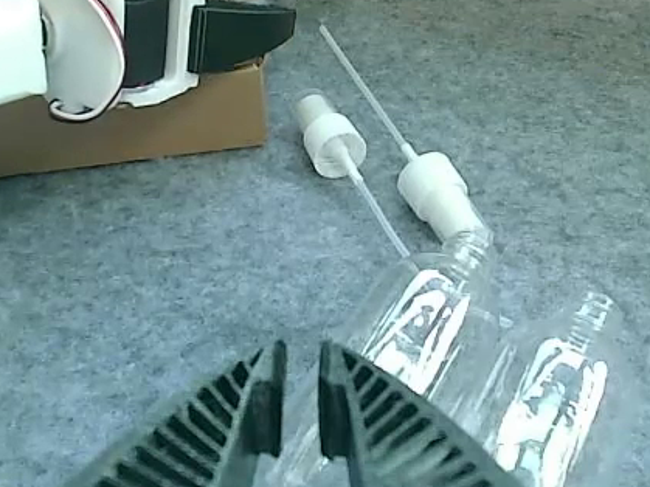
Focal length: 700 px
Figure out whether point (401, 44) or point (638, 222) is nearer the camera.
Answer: point (638, 222)
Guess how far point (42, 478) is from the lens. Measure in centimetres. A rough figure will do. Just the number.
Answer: 21
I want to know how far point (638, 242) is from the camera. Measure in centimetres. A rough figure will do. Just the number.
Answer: 26
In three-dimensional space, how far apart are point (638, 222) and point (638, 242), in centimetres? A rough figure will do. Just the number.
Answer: 1
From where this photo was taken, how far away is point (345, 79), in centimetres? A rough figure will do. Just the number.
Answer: 34
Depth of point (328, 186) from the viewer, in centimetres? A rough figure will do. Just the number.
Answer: 29
